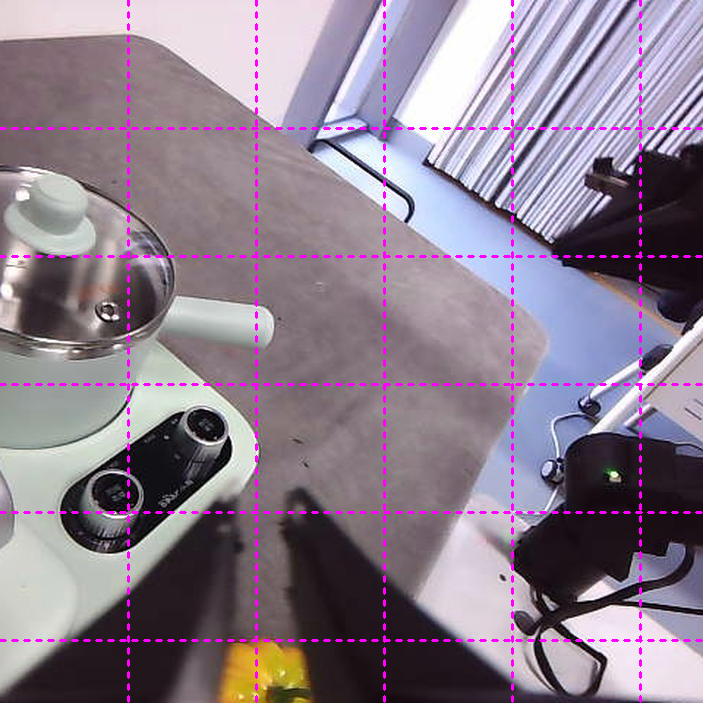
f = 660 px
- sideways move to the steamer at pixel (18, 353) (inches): left: 4.9
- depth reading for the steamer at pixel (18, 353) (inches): 13.3
